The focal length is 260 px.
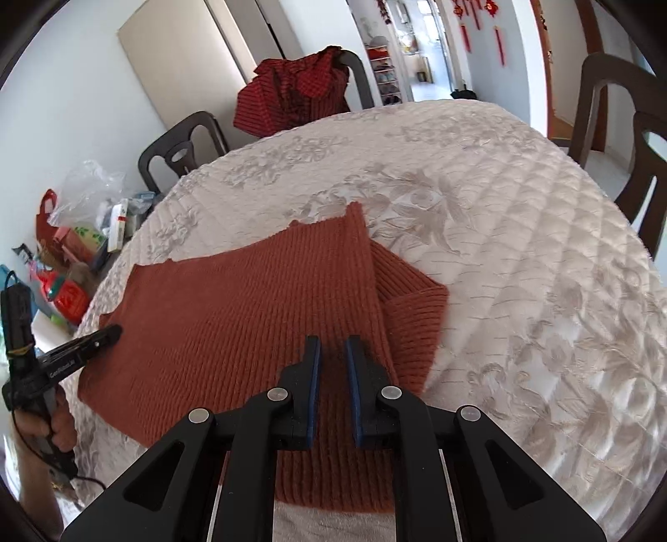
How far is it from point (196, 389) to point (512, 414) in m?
0.176

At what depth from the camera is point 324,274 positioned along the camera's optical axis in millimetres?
165

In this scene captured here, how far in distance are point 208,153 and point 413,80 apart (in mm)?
4354

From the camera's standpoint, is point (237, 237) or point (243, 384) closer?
point (243, 384)

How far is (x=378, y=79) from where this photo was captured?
232.2 centimetres

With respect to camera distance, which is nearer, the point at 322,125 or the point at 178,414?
the point at 178,414

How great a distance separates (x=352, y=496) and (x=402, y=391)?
54 millimetres

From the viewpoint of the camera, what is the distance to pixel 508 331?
115 millimetres

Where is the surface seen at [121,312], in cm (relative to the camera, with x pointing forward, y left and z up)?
(24.0, 26.3, -4.0)

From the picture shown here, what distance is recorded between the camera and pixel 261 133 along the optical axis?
0.760 metres

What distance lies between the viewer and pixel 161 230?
1.334 feet

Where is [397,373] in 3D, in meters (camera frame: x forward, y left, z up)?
(0.109, -0.030, -0.042)

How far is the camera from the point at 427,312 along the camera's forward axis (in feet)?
0.407

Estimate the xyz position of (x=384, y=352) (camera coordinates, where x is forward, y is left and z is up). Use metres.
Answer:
(0.115, -0.024, -0.034)

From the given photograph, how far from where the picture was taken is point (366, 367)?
93 mm

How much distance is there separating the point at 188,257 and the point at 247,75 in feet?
3.252

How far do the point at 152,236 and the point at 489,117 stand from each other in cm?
64.4

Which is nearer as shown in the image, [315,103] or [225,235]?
[225,235]

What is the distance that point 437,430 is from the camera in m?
0.064

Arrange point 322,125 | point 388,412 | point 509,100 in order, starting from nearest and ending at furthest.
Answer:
point 388,412 → point 322,125 → point 509,100

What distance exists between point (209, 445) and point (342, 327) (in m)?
0.089

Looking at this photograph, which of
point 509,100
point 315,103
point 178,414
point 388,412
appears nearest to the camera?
point 388,412

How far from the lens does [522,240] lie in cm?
14.6
